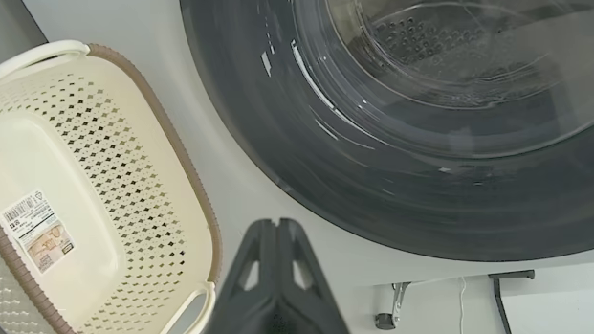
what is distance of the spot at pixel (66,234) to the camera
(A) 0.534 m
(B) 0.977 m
(A) 0.534 m
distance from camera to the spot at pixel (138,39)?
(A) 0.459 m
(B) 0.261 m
(A) 0.459 m
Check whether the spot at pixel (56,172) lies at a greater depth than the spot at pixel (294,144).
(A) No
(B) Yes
(B) Yes
